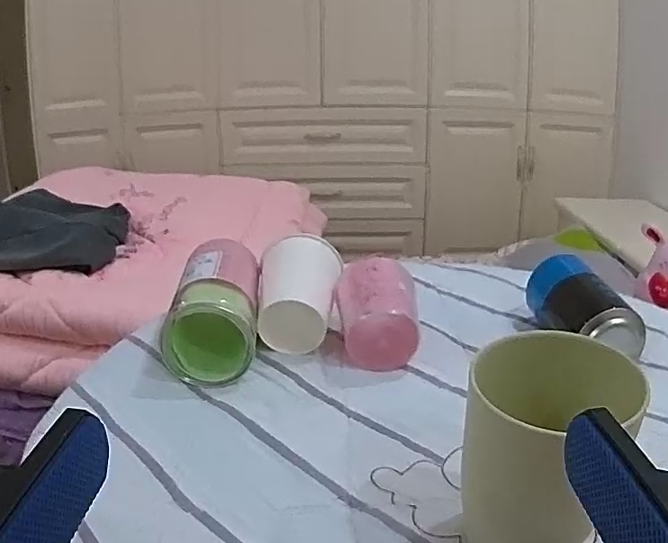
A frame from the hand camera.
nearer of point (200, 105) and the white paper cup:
The white paper cup
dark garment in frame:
YES
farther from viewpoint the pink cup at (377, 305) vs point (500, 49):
Point (500, 49)
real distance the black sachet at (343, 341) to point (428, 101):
Black sachet not found
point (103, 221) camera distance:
3.6ft
